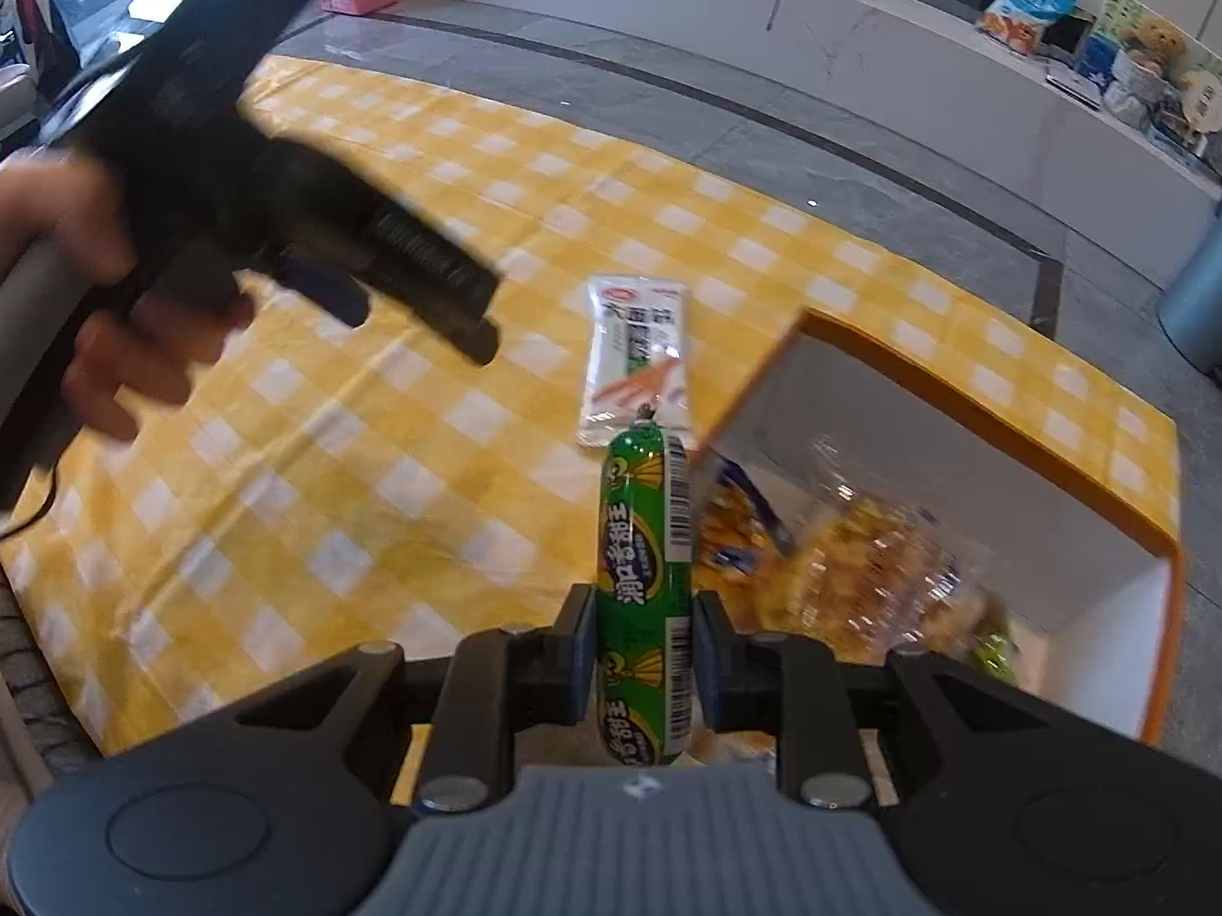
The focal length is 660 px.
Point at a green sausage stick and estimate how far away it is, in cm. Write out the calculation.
Location: (641, 561)
Endpoints: (596, 581), (691, 580)
Size in pixels = √((691 − 596)² + (581 − 580)²) = 95 px
Physical size ≈ 1.8 cm
Distance = focal length × physical size / size in pixels = 660 × 1.8 / 95 = 12.5 cm
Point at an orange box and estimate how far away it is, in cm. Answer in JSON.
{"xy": [986, 422], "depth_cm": 23.9}
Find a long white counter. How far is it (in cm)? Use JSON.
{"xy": [831, 30], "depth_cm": 125.2}
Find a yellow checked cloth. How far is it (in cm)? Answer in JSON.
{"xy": [414, 474], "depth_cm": 30.5}
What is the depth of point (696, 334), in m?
0.36
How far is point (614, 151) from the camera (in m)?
0.47
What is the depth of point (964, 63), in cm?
113.8
